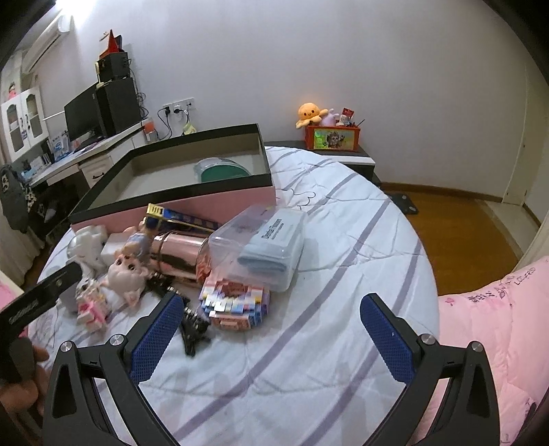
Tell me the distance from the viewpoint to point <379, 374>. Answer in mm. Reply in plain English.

The picture puts point <379, 374> at a depth of 106 mm.

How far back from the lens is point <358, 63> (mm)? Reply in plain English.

The depth of point <358, 63> is 945 mm.

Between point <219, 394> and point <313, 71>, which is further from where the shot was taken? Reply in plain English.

Checking point <313, 71> against point <219, 394>, the farther from the camera turns out to be point <313, 71>.

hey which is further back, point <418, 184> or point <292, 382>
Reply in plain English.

Comparing point <418, 184> with point <292, 382>, the object at greater depth is point <418, 184>.

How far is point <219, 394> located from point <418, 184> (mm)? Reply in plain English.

distance from point <219, 394> to point <418, 184> is roughly 2033 mm

